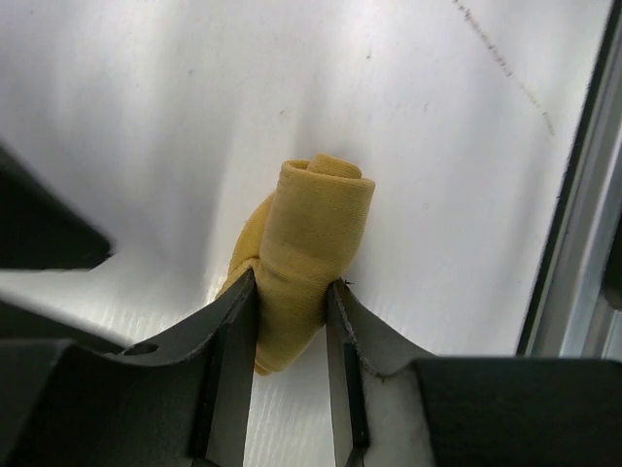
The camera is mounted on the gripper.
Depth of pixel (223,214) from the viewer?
about 15.4cm

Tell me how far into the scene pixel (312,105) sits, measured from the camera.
about 15.3cm

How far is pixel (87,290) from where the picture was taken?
about 15.4cm

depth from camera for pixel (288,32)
about 15.2cm

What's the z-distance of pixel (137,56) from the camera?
about 15.2cm

